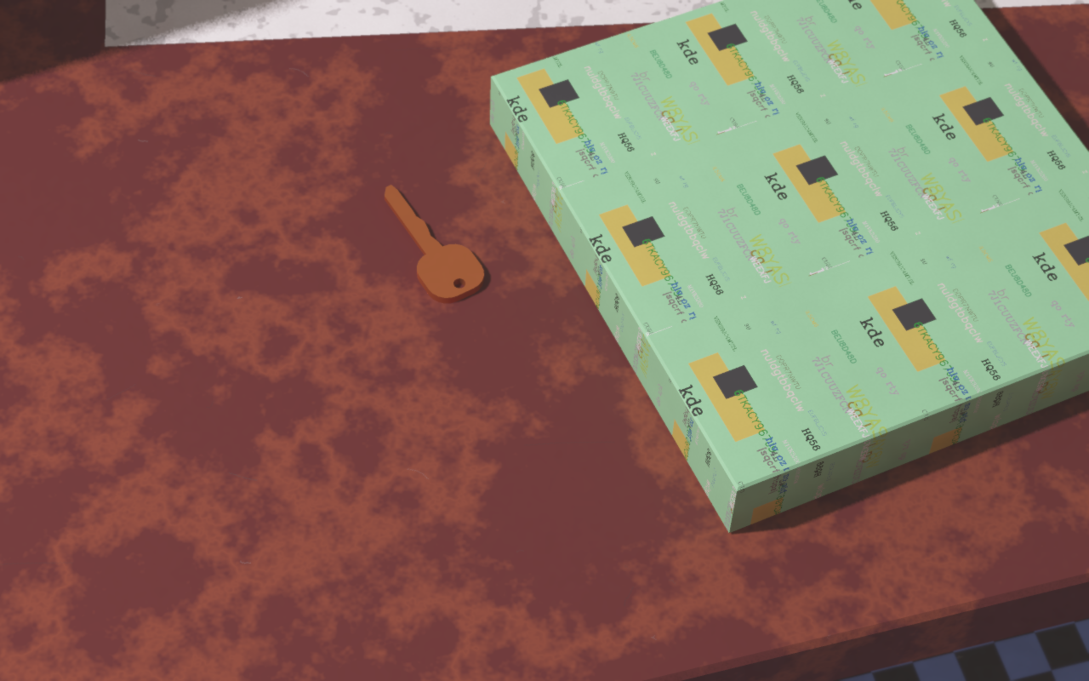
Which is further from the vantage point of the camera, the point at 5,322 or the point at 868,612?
the point at 5,322

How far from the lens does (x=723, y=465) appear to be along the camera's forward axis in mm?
722

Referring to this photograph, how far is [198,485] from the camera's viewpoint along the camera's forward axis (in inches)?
29.23

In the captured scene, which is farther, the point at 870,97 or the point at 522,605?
the point at 870,97

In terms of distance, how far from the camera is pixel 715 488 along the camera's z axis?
2.411 ft

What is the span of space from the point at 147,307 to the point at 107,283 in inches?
0.66

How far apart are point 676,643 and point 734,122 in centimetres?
18.4

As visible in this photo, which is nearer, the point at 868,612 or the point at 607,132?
the point at 868,612

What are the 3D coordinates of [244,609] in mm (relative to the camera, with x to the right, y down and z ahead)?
(-89, 80, 718)

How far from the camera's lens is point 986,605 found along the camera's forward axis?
2.392 feet

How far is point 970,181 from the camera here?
0.788 m

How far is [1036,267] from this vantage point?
2.521 feet

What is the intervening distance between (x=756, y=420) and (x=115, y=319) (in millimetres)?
211

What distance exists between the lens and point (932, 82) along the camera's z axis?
0.812 meters

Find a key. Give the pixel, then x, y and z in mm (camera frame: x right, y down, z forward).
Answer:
[438, 258], at (-35, -27, 792)

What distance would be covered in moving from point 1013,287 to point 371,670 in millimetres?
236

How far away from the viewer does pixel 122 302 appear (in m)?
0.781

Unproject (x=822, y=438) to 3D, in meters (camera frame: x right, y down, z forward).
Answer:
(0.084, 0.030, 0.728)
